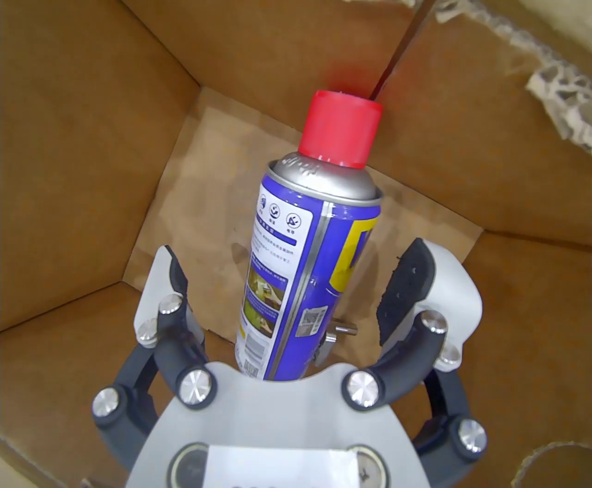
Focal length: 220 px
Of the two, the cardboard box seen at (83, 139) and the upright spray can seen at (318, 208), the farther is the cardboard box.
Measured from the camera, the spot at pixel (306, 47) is 8.8 cm away.
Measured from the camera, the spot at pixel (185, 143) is 20.1 cm away.
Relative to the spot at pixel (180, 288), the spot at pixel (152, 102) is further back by 6.9 cm.
